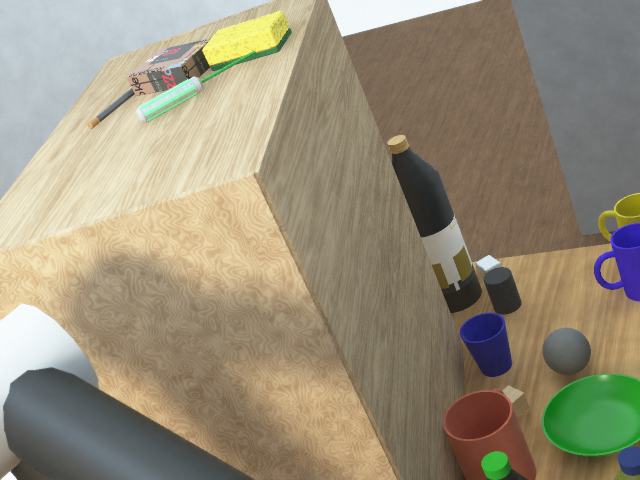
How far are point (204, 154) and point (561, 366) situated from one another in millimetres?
688

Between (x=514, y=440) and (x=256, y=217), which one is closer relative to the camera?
(x=256, y=217)

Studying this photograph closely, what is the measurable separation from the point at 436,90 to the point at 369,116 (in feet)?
11.754

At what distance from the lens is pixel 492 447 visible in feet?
3.994

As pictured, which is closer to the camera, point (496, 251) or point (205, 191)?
point (205, 191)

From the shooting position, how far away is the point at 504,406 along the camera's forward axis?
127.5cm

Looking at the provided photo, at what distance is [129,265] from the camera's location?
0.906 m

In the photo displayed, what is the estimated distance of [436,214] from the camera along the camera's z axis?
1.561 metres

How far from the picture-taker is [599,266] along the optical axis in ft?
4.865

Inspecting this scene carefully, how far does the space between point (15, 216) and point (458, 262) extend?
82.1 cm

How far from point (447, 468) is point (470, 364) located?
31.4 cm

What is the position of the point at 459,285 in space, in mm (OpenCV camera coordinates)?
(228, 74, 1624)

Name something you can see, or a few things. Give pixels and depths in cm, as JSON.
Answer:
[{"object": "sponge", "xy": [247, 40], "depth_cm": 110.7}, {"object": "mug", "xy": [481, 422], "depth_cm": 130.9}]

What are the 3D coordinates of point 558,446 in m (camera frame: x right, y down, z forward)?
(0.305, 0.264, 1.269)

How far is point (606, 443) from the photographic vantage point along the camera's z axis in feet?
4.185

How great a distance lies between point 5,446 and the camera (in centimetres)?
75.4

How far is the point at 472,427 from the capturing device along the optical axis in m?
1.309

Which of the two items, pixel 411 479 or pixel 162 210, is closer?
pixel 162 210
